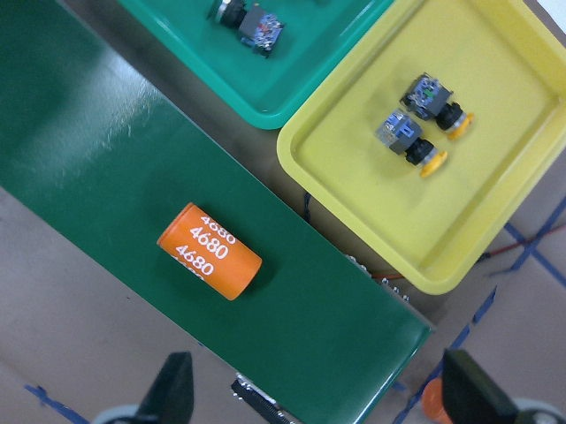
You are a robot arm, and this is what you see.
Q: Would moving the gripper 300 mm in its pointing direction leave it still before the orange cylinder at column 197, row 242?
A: No.
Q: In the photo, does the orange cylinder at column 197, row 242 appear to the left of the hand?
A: Yes.
